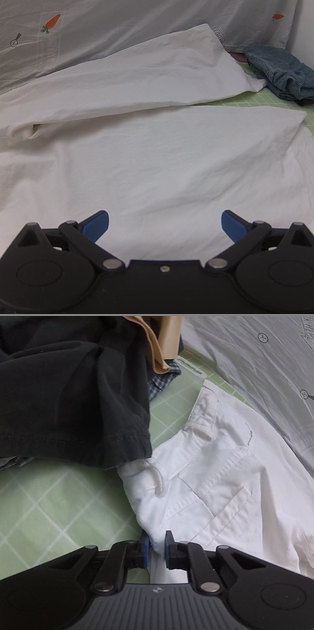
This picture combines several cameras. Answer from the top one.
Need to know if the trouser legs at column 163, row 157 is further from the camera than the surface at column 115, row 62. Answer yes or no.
No

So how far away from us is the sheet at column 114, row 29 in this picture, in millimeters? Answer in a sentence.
The depth of the sheet at column 114, row 29 is 452 mm.

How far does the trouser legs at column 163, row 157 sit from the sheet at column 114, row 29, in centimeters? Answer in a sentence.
Between the sheet at column 114, row 29 and the trouser legs at column 163, row 157, the distance is 47.5 cm.

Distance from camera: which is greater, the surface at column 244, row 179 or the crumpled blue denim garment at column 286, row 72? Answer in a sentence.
Of the surface at column 244, row 179 and the crumpled blue denim garment at column 286, row 72, the more remote from the camera is the crumpled blue denim garment at column 286, row 72.

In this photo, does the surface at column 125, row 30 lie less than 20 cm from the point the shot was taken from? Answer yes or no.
No

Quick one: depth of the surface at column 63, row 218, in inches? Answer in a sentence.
In this image, the depth of the surface at column 63, row 218 is roughly 7.3 in.

